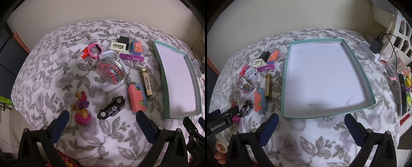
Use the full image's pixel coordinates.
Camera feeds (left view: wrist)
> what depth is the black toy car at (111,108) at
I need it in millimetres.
161 millimetres.
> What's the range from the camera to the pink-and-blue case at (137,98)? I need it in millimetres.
172 millimetres.
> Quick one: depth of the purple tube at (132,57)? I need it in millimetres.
223 millimetres.
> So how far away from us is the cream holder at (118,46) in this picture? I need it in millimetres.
234 millimetres.
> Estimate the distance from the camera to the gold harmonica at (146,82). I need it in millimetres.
182 millimetres.
